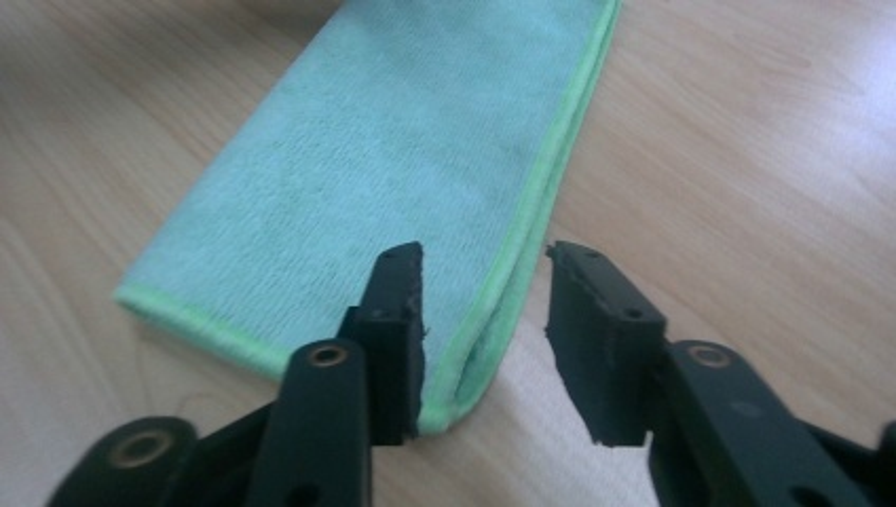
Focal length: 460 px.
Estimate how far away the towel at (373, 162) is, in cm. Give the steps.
Physical size ~ 12.9 cm
Edges: (252, 118), (545, 226)
Apparent size = sqrt((545 - 252)**2 + (226 - 118)**2) = 312 px
Distance = focal length * physical size / apparent size = 460 * 12.9 / 312 = 19.0 cm
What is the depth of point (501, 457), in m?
0.138
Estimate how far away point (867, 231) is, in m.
0.174
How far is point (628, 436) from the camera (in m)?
0.079
